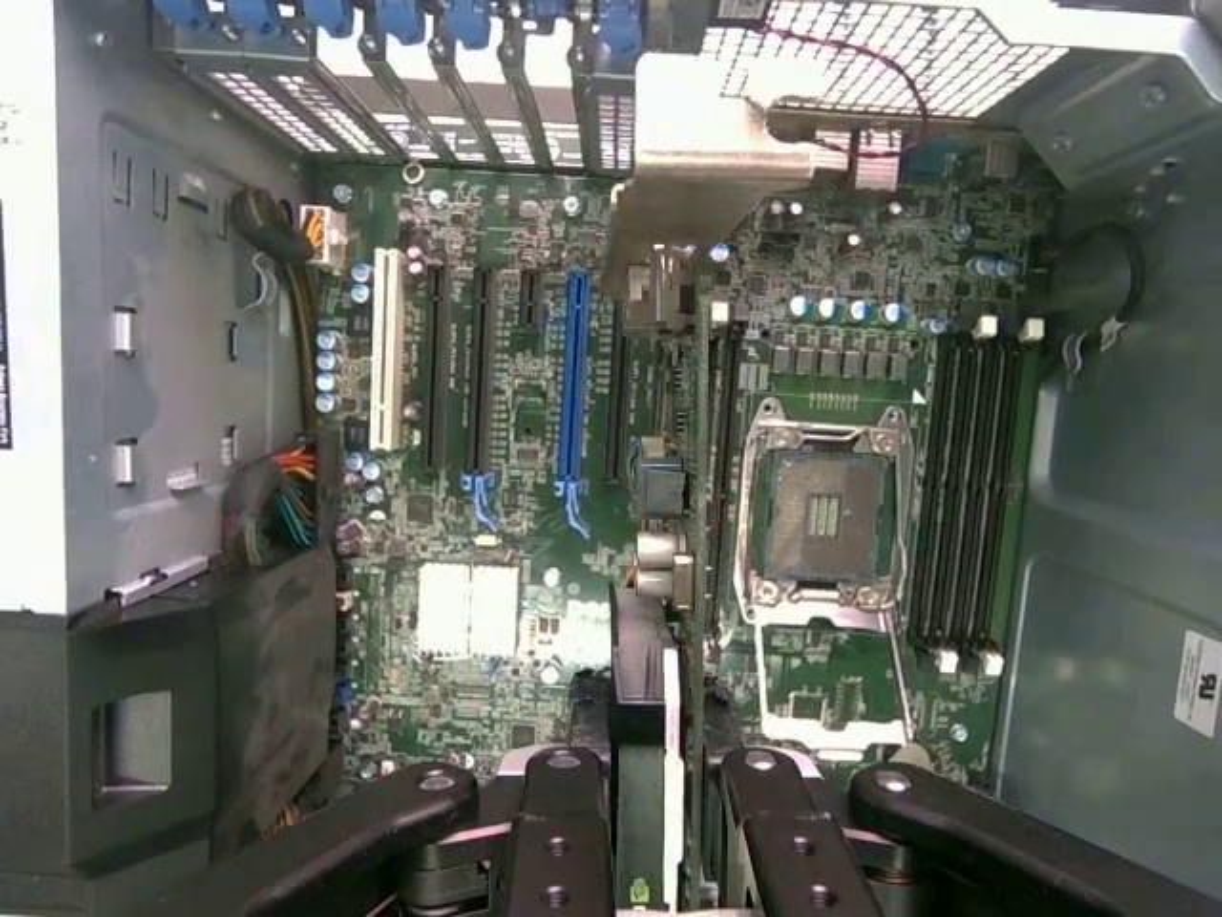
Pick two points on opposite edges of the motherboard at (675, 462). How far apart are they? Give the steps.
Real span: about 30.2 cm
Edge pixels: (346, 463), (1022, 461)
Span in pixels = sqrt((1022 - 346)^2 + (463 - 461)^2) = 676 px
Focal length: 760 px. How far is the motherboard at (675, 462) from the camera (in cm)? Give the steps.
Distance from the camera = focal length * real span / span in pixels = 760 * 30.2 / 676 = 34.0 cm
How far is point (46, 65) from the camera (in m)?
0.182
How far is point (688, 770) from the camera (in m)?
0.123
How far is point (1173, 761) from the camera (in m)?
0.239
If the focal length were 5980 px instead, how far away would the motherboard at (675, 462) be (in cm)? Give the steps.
Distance from the camera = focal length * real span / span in pixels = 5980 * 30.2 / 676 = 267.2 cm
